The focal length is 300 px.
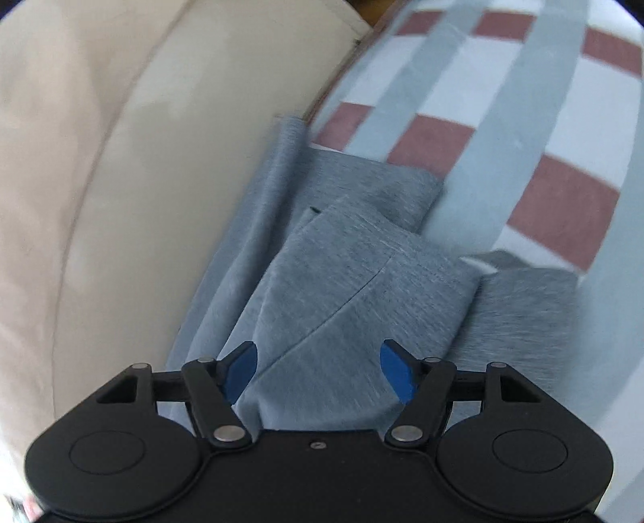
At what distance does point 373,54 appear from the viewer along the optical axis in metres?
0.296

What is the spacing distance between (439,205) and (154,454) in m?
0.214

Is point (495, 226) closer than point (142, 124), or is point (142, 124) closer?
point (495, 226)

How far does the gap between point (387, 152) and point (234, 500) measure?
26.8cm

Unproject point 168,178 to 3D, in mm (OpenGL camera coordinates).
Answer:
(-159, 107, -282)

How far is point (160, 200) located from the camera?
0.951 ft

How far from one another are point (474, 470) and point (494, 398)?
0.095 feet

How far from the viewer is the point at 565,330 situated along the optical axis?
0.399ft

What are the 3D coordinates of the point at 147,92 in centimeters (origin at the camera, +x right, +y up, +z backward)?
(-16.9, 18.7, -22.2)

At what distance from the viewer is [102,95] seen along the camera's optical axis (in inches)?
7.78

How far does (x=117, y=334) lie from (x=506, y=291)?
0.431 metres

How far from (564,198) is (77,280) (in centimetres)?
46.7

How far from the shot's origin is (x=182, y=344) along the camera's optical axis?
38.5cm

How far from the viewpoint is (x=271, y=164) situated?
0.326 m

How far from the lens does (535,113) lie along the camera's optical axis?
0.153m

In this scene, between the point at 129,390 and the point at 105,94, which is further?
the point at 105,94

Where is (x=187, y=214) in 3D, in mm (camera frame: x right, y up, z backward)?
(-146, 72, -315)

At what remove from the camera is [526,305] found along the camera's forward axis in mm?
141

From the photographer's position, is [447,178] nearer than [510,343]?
No

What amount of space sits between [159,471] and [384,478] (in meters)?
0.041

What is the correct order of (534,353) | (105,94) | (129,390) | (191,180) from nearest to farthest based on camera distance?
1. (129,390)
2. (534,353)
3. (105,94)
4. (191,180)

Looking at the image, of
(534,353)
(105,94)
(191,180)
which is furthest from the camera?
(191,180)

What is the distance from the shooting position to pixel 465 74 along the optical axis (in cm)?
20.2
